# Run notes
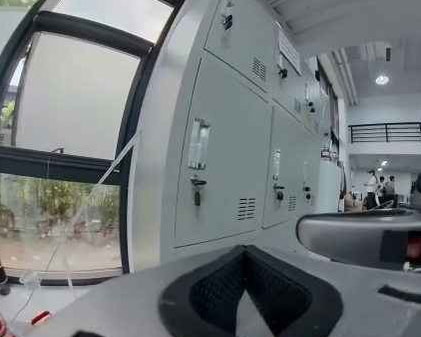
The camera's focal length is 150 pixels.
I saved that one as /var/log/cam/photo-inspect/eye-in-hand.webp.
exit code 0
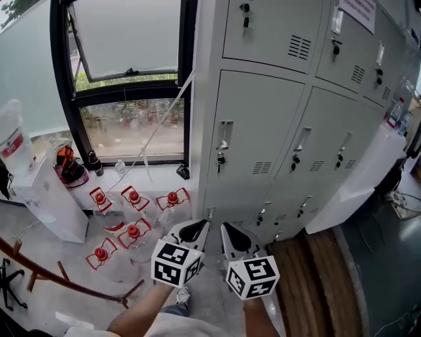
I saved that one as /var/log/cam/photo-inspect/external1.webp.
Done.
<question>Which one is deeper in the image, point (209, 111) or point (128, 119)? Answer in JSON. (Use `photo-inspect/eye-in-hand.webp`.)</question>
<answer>{"result": "point (128, 119)"}</answer>
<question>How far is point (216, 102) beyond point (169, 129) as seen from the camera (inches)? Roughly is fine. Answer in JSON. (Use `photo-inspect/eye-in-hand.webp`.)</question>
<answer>{"result_in": 2}</answer>
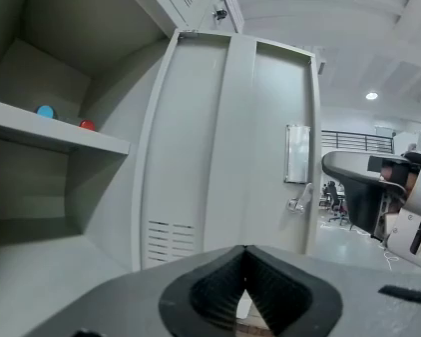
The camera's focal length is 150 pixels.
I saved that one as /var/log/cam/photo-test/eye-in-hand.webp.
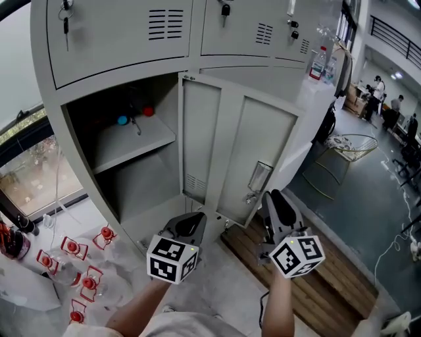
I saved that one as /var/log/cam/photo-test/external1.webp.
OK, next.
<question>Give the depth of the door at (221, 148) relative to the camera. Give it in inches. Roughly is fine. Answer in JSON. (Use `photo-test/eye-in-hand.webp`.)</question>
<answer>{"result_in": 8}</answer>
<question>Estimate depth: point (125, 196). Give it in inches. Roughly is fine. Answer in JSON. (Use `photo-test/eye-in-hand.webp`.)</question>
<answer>{"result_in": 9}</answer>
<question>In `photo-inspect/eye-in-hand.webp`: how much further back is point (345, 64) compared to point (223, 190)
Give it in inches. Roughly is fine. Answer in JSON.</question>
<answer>{"result_in": 102}</answer>
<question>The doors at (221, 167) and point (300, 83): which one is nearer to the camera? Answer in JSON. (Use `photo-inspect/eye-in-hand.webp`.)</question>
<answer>{"result": "doors at (221, 167)"}</answer>
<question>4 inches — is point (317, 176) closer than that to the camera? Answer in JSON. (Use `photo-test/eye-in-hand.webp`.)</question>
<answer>{"result": false}</answer>
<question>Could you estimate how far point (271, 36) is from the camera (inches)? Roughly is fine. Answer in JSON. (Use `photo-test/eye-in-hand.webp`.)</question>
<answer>{"result_in": 47}</answer>
